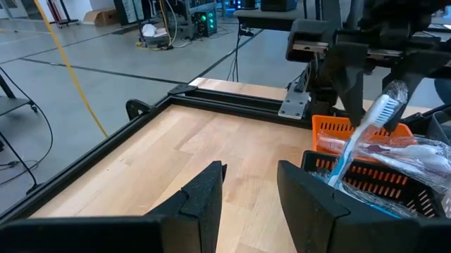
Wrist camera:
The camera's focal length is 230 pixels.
Q1. Which side should I shove the orange basket at 332,126 from, left or right, so it slides out of the frame across the more distant side edge?
A1. right

Q2. Which side should I shove the black basket at 376,179 from, right or left, so it slides out of the frame across the closer side edge?
A2. left

